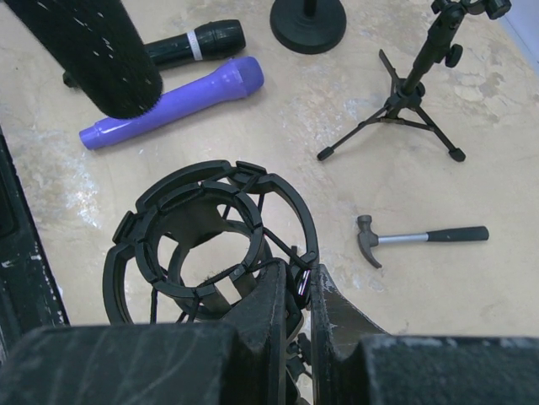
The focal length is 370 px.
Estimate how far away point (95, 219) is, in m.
0.433
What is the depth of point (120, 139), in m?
0.446
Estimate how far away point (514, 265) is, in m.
0.460
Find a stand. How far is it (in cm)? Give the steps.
Location: (309, 23)
Endpoints: (271, 27), (345, 27)
Size in the image = 345 − 271 = 74 px
Physical size ≈ 10.5 cm
Distance = focal length × physical size ÷ size in the image = 370 × 10.5 ÷ 74 = 52.5 cm
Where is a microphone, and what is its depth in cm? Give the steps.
Location: (234, 80)
Endpoints: (88, 148), (260, 68)
Size in the image = √((260 − 88)² + (148 − 68)²) = 190 px
Physical size ≈ 23.0 cm
Distance = focal length × physical size ÷ size in the image = 370 × 23.0 ÷ 190 = 44.8 cm
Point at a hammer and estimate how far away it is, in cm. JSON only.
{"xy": [472, 234], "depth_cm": 45.3}
